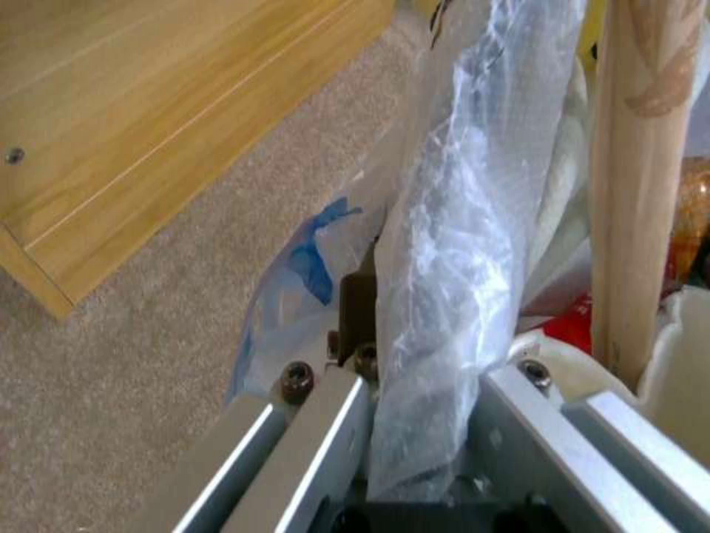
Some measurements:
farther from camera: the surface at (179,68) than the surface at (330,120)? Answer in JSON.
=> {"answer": false}
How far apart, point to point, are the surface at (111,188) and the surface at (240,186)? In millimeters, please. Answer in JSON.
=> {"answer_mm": 166}
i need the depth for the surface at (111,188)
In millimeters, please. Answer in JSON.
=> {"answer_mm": 357}
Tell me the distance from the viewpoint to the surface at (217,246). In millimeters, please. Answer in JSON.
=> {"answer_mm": 459}
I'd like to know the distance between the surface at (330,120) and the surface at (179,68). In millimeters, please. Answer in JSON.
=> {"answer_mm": 235}
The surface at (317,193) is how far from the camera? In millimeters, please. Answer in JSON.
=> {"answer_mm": 528}
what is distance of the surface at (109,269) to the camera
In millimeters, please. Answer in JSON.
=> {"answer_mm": 410}
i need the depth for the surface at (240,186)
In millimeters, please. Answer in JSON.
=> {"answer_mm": 497}
